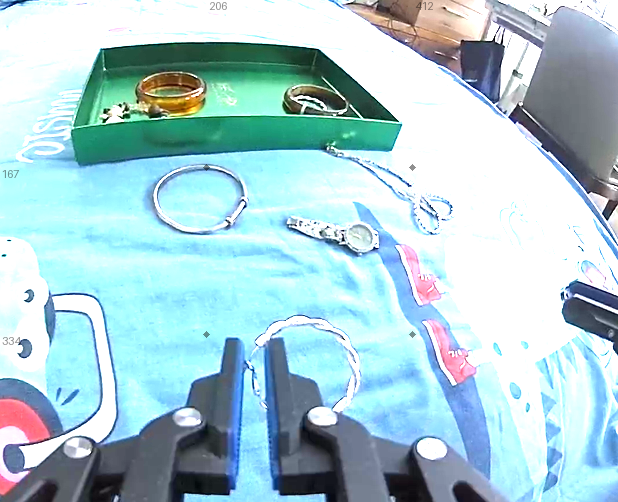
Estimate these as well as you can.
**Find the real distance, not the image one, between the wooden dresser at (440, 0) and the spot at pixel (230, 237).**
Looks like 74.2 inches.

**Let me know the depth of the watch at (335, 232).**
That's 9.8 inches.

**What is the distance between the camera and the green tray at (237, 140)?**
Depth: 11.0 inches.

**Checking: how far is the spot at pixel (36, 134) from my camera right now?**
I'd say 9.8 inches.

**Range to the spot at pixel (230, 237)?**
The camera is 9.0 inches from the spot at pixel (230, 237).

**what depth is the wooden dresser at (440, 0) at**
I'd say 55.2 inches.

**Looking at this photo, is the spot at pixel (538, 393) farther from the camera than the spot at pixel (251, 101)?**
no

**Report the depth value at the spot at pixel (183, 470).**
2.4 inches from the camera.

